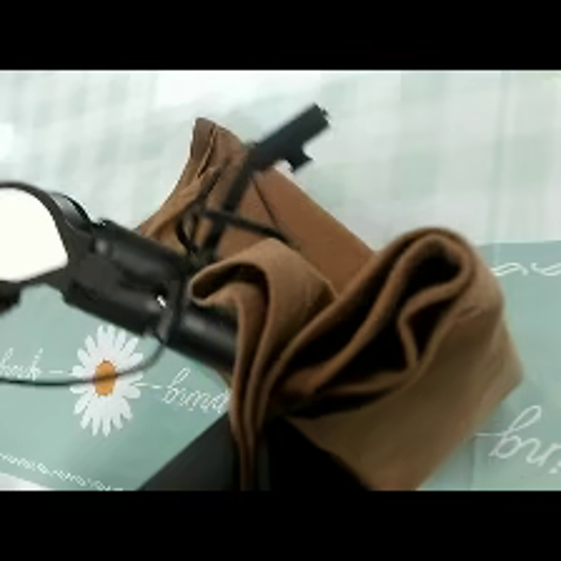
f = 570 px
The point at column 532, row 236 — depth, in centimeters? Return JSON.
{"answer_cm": 39.3}
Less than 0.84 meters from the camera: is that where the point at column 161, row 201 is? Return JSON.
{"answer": true}
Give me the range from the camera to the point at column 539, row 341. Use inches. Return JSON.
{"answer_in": 14.9}
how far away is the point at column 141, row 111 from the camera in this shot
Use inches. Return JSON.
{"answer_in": 26.2}
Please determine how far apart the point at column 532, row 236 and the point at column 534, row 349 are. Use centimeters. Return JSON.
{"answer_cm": 7.7}
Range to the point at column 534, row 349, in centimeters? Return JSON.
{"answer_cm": 38.0}
